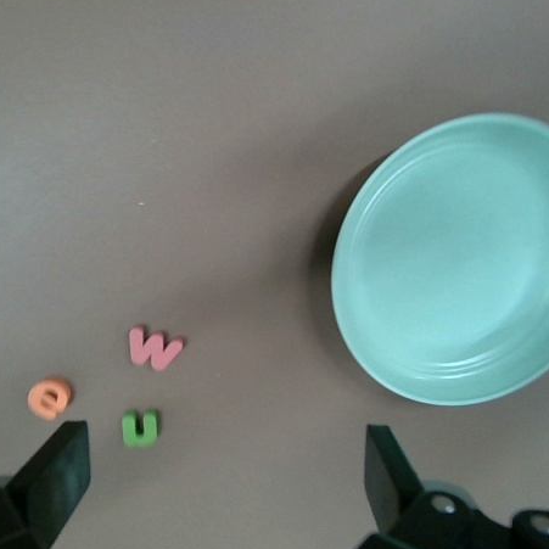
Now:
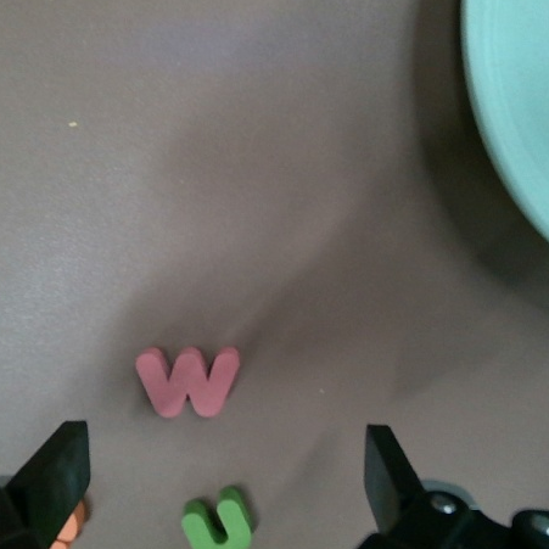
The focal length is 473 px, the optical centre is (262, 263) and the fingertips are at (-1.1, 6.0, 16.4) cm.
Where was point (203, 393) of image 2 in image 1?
[158, 357]
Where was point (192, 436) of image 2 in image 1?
[144, 376]
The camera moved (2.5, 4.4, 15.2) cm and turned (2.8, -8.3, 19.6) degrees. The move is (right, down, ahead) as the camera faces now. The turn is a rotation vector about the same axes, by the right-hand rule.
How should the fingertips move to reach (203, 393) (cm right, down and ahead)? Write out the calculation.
Same point in image 1: (158, 357)
Lens distortion: small
Corrected for the turn = (158, 357) rotated by (-2.8, 8.3, -19.6) degrees = (267, 397)
Shift in x = 267 - 203 = 64 px
Pixels from centre = 267 - 262 = 5 px
Depth = (focal length × move right - pixels from centre × move ahead) / shift = (473 × 2.5 - 5 × 15.2) / 64 = (1182.5 - 76) / 64 = 1106.5 / 64 = 17.3 cm
Right of the camera = (x - centre x) × depth / focal length = (203 - 262) × 17.3 / 473 = -2.2 cm
Down from the camera = (y - centre y) × depth / focal length = (393 - 263) × 17.3 / 473 = 4.8 cm
From the fingertips = (right, down, depth) - fingertips = (-2.2, 4.8, 17.3) - (-1.1, 6.0, 16.4) = (-1.1, -1.2, 0.9) cm
Would closing now pinch that exact spot? maybe
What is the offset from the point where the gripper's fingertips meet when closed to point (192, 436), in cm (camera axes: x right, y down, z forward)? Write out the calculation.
Same point in image 1: (144, 376)
Lens distortion: small
Corrected for the turn = (144, 376) rotated by (-2.8, 8.3, -19.6) degrees = (260, 419)
Shift in x = 260 - 192 = 68 px
Pixels from centre = 260 - 262 = -2 px
Depth = (focal length × move right - pixels from centre × move ahead) / shift = (473 × 2.5 - (-2) × 15.2) / 68 = (1182.5 - (-30.4)) / 68 = 1212.9 / 68 = 17.8 cm
Right of the camera = (x - centre x) × depth / focal length = (192 - 262) × 17.8 / 473 = -2.6 cm
Down from the camera = (y - centre y) × depth / focal length = (436 - 263) × 17.8 / 473 = 6.5 cm
From the fingertips = (right, down, depth) - fingertips = (-2.6, 6.5, 17.8) - (-1.1, 6.0, 16.4) = (-1.5, 0.5, 1.4) cm
Would closing now pinch that exact spot? maybe
